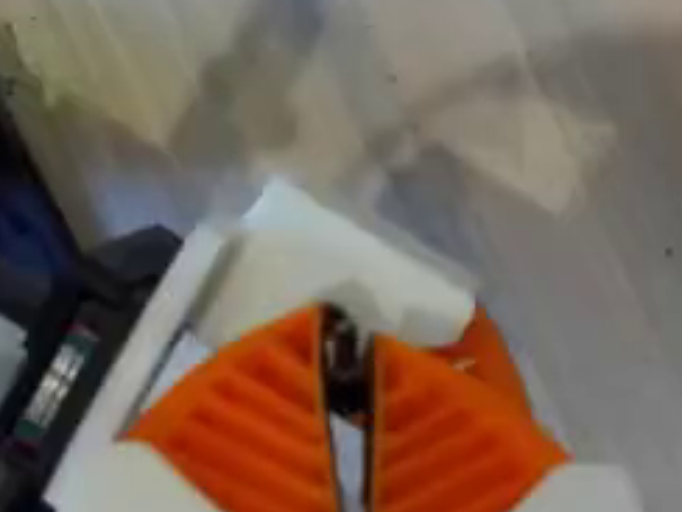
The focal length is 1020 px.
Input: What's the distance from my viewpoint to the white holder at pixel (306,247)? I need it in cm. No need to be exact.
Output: 22
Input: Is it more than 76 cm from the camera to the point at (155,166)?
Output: no
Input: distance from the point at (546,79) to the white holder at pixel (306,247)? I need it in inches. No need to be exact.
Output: 7
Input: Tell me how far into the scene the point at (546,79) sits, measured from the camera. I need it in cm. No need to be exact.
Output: 37
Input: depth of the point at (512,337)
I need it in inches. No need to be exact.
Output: 15
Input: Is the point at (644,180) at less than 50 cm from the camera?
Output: yes
